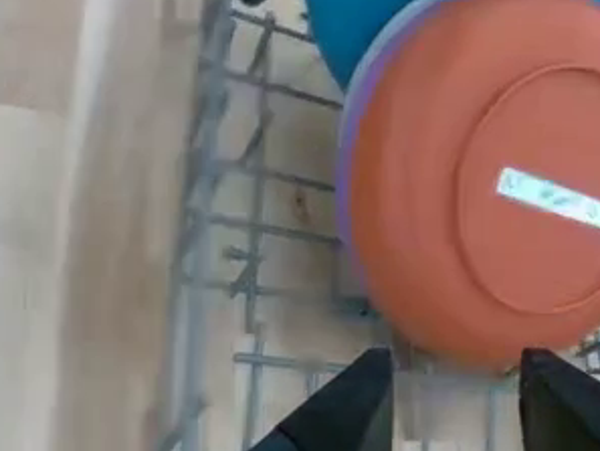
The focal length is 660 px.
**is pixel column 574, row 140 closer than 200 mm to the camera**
Nope.

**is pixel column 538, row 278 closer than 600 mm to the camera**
Yep.

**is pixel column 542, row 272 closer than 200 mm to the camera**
Nope.

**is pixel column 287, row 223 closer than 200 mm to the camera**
Nope.

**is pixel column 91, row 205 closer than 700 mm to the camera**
Yep.

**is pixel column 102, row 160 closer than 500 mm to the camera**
Yep.

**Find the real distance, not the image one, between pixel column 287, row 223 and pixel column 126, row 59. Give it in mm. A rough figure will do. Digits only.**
136

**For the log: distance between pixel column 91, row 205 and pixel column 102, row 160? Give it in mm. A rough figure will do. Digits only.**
28

